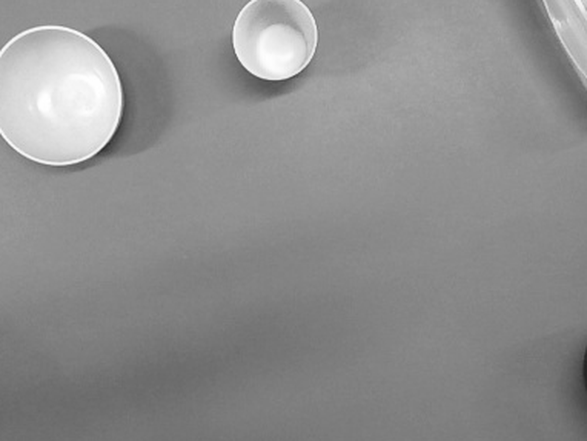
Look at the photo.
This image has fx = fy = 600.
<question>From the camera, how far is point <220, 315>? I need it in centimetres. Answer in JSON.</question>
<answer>{"estimate_cm": 66.4}</answer>
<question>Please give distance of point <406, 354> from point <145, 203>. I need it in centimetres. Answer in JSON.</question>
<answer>{"estimate_cm": 33.3}</answer>
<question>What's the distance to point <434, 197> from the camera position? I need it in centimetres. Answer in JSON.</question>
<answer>{"estimate_cm": 63.3}</answer>
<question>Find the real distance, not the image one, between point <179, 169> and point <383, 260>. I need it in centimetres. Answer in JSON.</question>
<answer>{"estimate_cm": 24.2}</answer>
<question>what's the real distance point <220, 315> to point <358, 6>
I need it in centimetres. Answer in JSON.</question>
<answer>{"estimate_cm": 36.1}</answer>
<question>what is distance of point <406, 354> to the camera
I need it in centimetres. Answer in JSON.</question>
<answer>{"estimate_cm": 65.6}</answer>
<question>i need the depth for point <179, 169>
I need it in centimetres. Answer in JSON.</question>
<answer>{"estimate_cm": 64.6}</answer>
